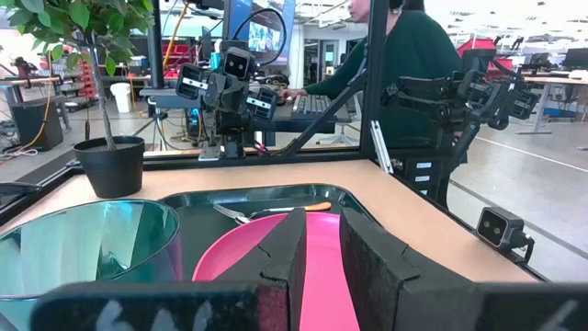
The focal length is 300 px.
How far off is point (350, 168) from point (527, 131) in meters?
5.971

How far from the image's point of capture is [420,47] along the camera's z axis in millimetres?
1008

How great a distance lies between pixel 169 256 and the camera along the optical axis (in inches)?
5.94

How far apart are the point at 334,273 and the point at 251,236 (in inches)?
4.81

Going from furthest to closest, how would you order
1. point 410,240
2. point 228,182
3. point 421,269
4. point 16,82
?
1. point 16,82
2. point 228,182
3. point 410,240
4. point 421,269

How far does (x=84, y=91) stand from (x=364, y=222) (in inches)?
257.53

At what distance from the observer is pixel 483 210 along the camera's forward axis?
438mm

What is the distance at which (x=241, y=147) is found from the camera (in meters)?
0.793

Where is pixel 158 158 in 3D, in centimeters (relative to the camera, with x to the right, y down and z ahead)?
(-39.3, -3.0, 84.5)

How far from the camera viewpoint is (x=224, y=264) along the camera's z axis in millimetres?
366

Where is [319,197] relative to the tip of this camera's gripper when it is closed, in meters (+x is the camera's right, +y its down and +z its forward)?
(0.036, 0.038, 0.499)

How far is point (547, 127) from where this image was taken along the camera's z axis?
5.280 metres

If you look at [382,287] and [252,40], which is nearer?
[382,287]

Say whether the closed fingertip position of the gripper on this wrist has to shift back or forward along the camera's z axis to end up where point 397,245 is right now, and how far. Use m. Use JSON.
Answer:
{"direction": "back", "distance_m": 0.036}

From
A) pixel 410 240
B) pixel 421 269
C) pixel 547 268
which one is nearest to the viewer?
pixel 421 269

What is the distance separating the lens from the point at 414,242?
1.488 ft

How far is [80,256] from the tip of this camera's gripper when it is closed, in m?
0.164

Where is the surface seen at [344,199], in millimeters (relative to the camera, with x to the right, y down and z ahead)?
(92, 60, 579)

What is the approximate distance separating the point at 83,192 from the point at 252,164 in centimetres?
39.2

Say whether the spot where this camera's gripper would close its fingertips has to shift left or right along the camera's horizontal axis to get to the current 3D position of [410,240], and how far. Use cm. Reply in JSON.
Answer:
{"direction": "right", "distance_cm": 16.5}

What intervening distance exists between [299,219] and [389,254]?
1.28 inches

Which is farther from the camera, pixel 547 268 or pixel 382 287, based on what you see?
pixel 547 268

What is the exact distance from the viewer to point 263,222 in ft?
1.391

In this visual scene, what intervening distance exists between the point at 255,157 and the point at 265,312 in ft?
2.641

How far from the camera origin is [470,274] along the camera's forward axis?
0.382m

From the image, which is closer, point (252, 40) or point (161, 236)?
point (161, 236)

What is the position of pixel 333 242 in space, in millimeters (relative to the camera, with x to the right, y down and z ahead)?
(52, 104, 425)
